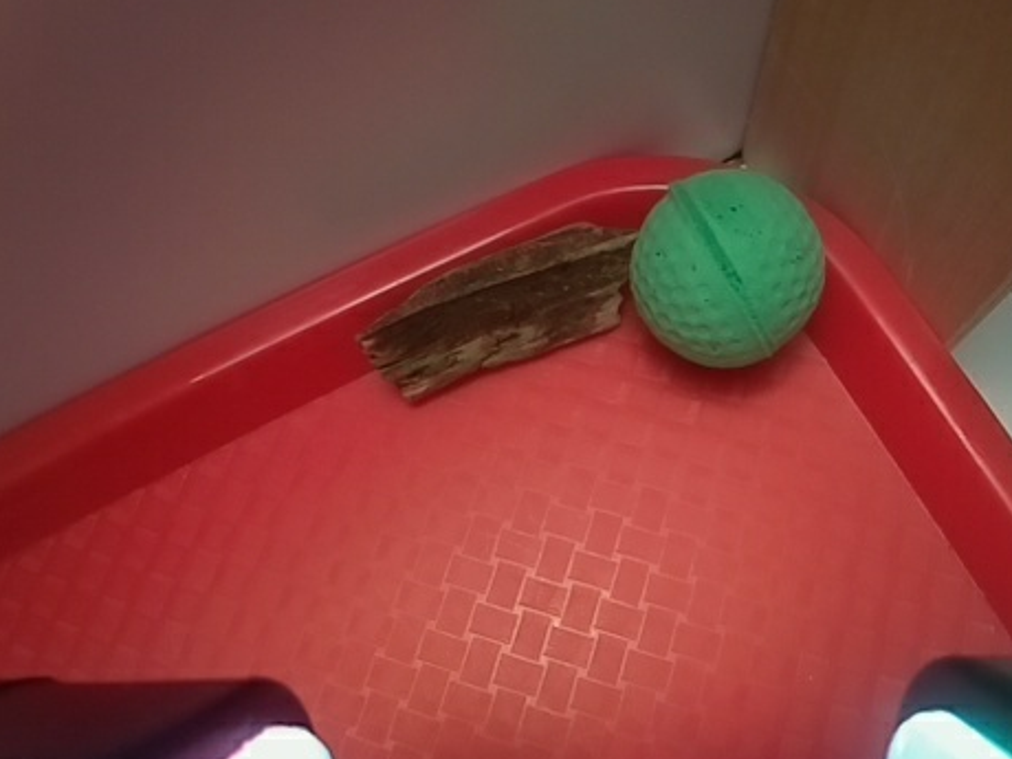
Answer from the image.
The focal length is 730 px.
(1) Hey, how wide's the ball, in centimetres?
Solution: 3.9 cm.
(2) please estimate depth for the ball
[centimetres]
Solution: 13.8 cm.
